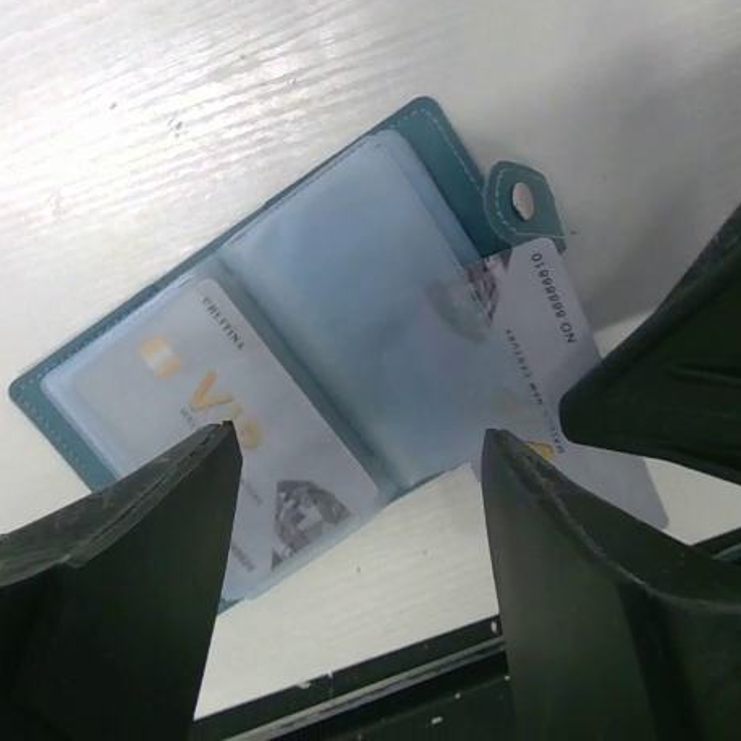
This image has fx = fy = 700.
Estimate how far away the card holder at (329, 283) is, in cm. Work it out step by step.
Real span ≈ 9.9 cm
Edges: (234, 227), (415, 484)
Span in the image = √((415 - 234)² + (484 - 227)²) = 314 px
Distance from the camera = focal length · real span / span in the image = 700 · 9.9 / 314 = 22.1 cm
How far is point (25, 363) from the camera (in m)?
0.221
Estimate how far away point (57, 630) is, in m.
0.069
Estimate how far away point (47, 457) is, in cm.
23.1
